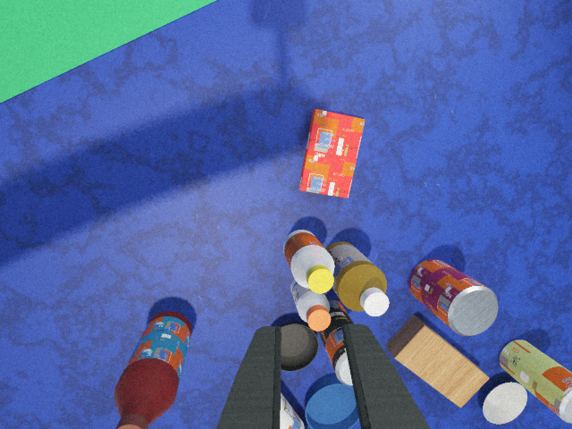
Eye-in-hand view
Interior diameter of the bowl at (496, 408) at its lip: 3.4 inches
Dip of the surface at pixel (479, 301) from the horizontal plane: 0°
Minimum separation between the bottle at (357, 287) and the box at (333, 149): 2.8 inches
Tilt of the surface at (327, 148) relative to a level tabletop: 0°
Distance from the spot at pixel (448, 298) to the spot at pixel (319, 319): 7.0 inches
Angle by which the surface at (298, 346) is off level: 0°
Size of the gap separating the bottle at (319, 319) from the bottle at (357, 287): 0.6 inches
